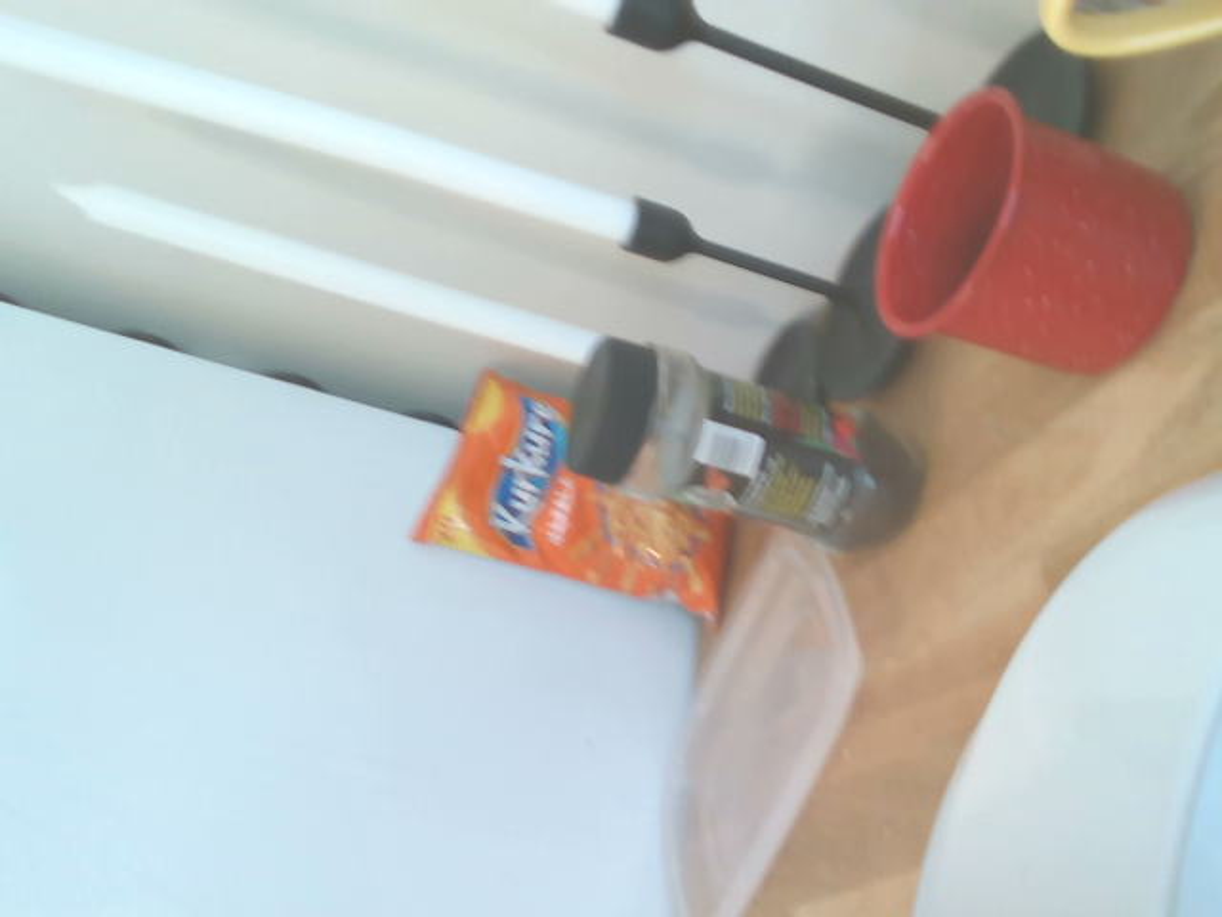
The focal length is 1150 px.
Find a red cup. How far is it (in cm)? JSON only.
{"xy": [1037, 247], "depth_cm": 38.3}
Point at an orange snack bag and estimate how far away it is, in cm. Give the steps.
Position in the image: (510, 505)
Endpoints: (455, 456), (728, 528)
Apparent size = √((728 − 455)² + (528 − 456)²) = 282 px
Physical size ≈ 18.3 cm
Depth = focal length × physical size / apparent size = 1150 × 18.3 / 282 = 74.6 cm
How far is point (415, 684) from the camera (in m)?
0.69
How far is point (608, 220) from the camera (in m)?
0.60
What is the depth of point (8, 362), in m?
0.73
